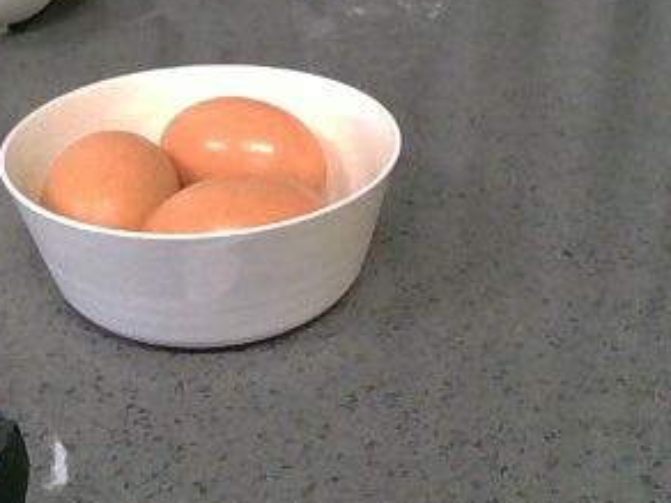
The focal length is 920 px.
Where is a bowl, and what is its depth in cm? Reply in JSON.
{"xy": [228, 288], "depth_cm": 23.7}
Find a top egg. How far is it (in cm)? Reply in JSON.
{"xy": [228, 134], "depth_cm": 29.3}
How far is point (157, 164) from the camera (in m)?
0.276
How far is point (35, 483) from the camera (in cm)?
21.7
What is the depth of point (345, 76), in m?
0.447
